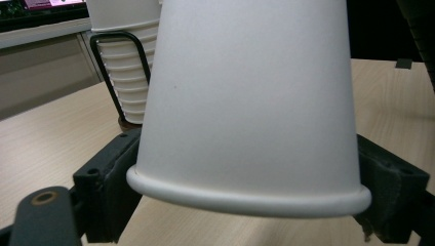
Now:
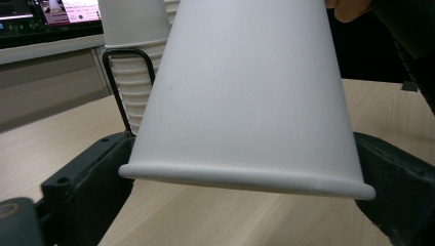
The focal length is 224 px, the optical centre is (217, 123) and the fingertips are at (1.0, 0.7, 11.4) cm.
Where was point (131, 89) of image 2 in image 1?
[123, 75]
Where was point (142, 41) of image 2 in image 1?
[131, 23]
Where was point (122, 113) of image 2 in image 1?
[114, 100]
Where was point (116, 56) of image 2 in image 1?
[104, 40]
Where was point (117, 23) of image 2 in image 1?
[103, 4]
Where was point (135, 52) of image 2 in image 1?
[125, 35]
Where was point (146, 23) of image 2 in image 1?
[134, 3]
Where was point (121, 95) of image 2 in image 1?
[112, 82]
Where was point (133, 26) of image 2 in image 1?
[121, 6]
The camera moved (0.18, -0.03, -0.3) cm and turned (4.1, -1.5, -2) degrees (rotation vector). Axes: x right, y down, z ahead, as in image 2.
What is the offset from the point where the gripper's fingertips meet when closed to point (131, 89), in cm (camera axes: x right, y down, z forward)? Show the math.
Match in image 1: (123, 75)
Lens distortion: small
With the camera's turn undone = (123, 75) rotated by (-4.1, 1.5, 2) degrees = (132, 89)
Parallax in x = 132 - 131 = 1 px, too small to triangulate
Estimated depth ≈ 27.2 cm
Right of the camera = (x - centre x) × depth / focal length = (131 - 217) × 27.2 / 224 = -10.4 cm
Down from the camera = (y - centre y) × depth / focal length = (89 - 123) × 27.2 / 224 = -4.1 cm
From the fingertips = (right, down, depth) - fingertips = (-10.4, -4.1, 27.2) - (1.0, 0.7, 11.4) = (-11.4, -4.8, 15.8) cm
Is that point where the fingertips would close? no
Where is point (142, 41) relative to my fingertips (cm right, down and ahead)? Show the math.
Match in image 1: (131, 23)
Lens distortion: small
With the camera's turn undone = (131, 23) rotated by (-4.1, 1.5, 2) degrees = (143, 40)
Parallax in x = 143 - 142 = 1 px, too small to triangulate
Estimated depth ≈ 24.8 cm
Right of the camera = (x - centre x) × depth / focal length = (142 - 217) × 24.8 / 224 = -8.3 cm
Down from the camera = (y - centre y) × depth / focal length = (41 - 123) × 24.8 / 224 = -9.1 cm
From the fingertips = (right, down, depth) - fingertips = (-8.3, -9.1, 24.8) - (1.0, 0.7, 11.4) = (-9.3, -9.8, 13.4) cm
Is that point where the fingertips would close? no
